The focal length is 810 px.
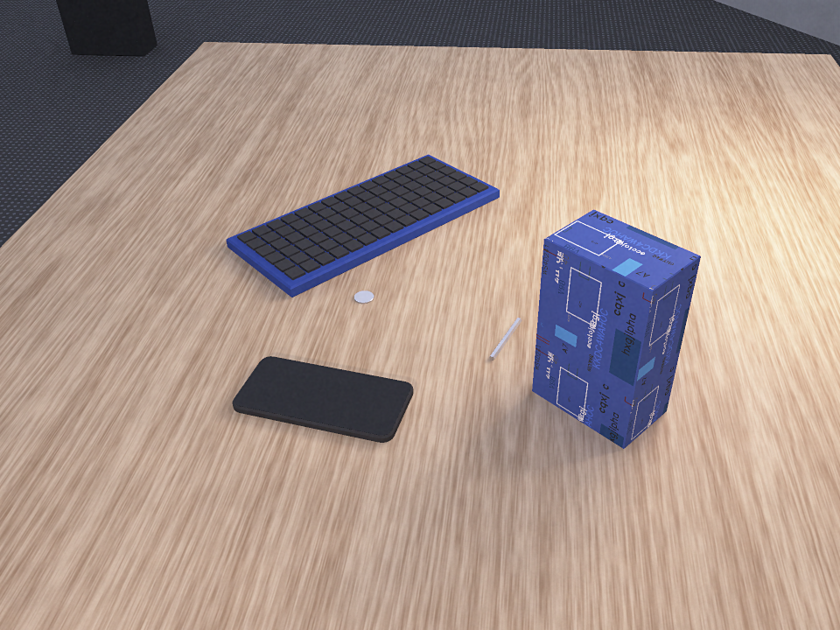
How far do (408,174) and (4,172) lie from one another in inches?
78.70

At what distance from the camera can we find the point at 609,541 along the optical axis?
23.10 inches

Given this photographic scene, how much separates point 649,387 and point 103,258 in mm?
608

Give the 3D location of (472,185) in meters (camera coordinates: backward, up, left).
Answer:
(-0.978, 0.157, -0.063)

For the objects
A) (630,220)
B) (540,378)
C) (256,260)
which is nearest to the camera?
(540,378)

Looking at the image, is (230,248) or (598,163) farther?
(598,163)

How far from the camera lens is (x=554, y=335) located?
65.7 centimetres

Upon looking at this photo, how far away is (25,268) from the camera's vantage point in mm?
891

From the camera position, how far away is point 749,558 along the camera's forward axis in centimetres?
57.2

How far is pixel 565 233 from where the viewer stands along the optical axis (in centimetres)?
62.0

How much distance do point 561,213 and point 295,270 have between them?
0.324 metres

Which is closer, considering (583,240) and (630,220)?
(583,240)

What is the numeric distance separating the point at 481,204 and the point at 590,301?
381 mm

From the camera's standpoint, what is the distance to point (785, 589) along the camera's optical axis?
0.552 meters

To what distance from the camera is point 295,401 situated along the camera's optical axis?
0.700m

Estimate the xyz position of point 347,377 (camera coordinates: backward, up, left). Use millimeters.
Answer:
(-722, -56, 64)

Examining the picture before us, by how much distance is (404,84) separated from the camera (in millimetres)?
1277
